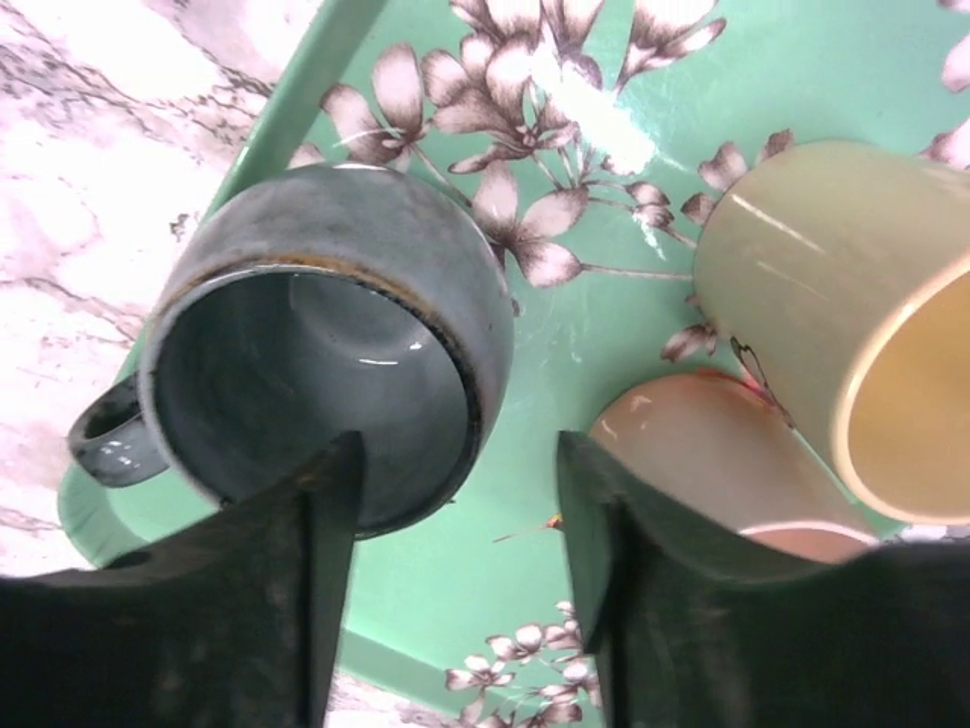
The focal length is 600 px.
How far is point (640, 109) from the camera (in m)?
0.190
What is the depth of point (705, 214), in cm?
20.8
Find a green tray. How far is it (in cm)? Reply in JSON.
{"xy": [823, 69], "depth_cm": 18.6}
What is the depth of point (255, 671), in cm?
7.7
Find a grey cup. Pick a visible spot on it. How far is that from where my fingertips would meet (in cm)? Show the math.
Where the fingertips would meet: at (460, 440), depth ≈ 14.9 cm
Grey cup: at (338, 302), depth ≈ 21.5 cm
Forward = object depth - fingertip depth = 21.5 - 14.9 = 6.6 cm
Right of the fingertips ≈ -4.7 cm
Down from the fingertips ≈ -4.1 cm
Total distance = sqrt(forward^2 + right^2 + down^2) = sqrt(6.6^2 + (-4.7)^2 + (-4.1)^2) = 9.1 cm
